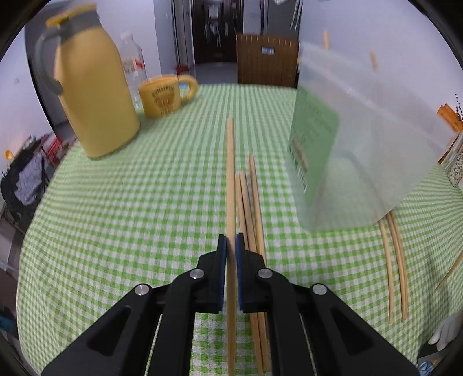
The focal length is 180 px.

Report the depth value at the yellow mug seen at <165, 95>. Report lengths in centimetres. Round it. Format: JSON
{"result_cm": 33}
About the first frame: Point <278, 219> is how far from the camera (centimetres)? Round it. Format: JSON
{"result_cm": 20}
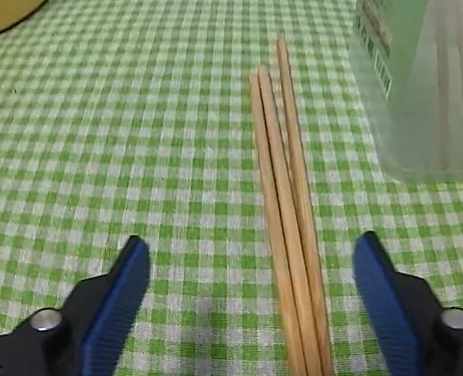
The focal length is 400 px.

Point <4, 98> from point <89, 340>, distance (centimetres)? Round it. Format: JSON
{"result_cm": 25}
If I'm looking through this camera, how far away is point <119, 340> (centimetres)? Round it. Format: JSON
{"result_cm": 9}
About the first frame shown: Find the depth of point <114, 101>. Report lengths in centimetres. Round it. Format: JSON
{"result_cm": 23}
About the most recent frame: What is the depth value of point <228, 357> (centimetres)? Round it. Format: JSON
{"result_cm": 16}
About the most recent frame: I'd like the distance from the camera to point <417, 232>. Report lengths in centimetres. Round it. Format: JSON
{"result_cm": 20}
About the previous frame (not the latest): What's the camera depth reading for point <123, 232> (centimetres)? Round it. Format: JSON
{"result_cm": 19}
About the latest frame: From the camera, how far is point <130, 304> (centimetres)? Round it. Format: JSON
{"result_cm": 10}
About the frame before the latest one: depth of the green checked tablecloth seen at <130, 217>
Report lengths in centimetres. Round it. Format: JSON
{"result_cm": 20}
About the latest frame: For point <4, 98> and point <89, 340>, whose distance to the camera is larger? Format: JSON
{"result": "point <4, 98>"}
